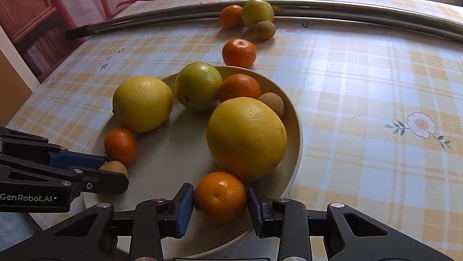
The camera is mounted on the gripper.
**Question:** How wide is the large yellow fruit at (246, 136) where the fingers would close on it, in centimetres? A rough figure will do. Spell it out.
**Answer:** Five centimetres

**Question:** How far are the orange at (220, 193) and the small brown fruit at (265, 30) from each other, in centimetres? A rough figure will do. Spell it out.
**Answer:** Twenty-five centimetres

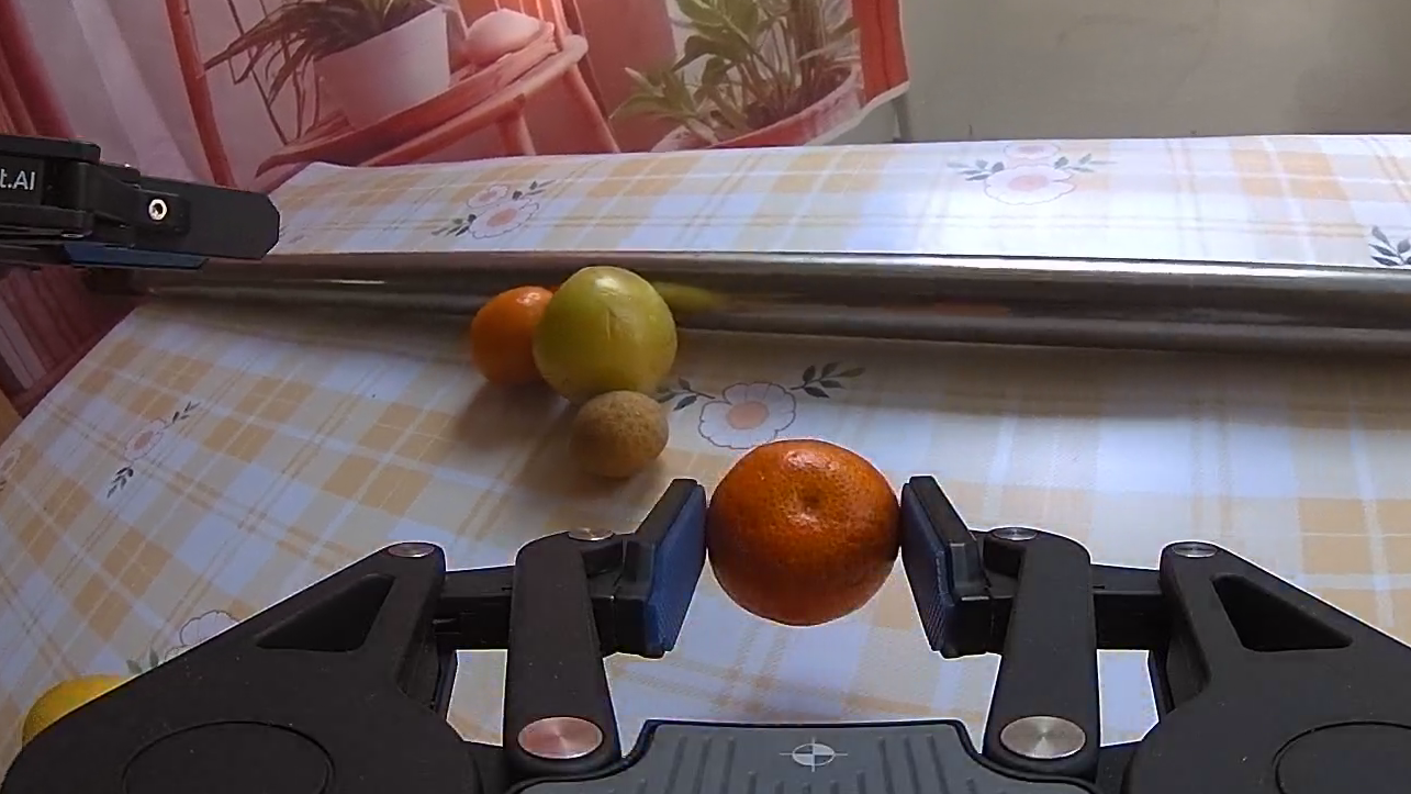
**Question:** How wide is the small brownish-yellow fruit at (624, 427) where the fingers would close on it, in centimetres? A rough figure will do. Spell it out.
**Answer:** Three centimetres

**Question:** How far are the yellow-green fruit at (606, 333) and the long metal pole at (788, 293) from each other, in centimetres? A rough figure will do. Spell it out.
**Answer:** Six centimetres

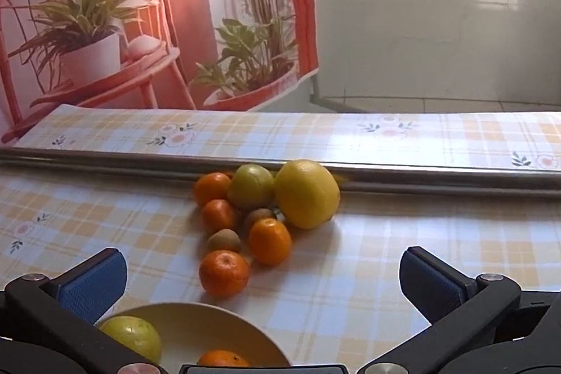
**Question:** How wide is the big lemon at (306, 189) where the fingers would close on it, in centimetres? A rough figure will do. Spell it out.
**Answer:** Five centimetres

